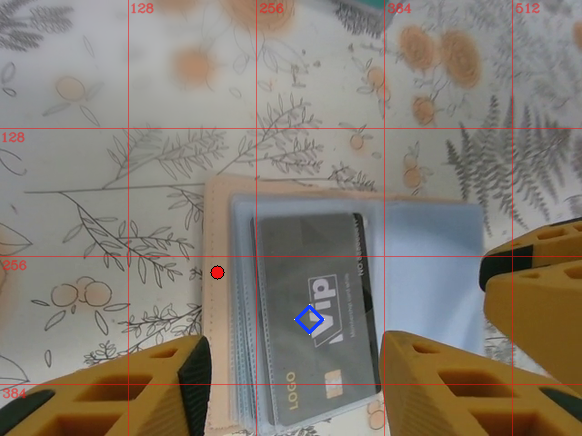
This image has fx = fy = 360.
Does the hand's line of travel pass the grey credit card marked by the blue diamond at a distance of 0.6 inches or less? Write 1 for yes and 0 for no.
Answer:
0
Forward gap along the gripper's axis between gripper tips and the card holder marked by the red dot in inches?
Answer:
2.2
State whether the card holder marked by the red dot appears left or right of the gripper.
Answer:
left
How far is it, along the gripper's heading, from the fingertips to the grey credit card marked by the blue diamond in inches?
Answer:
2.1
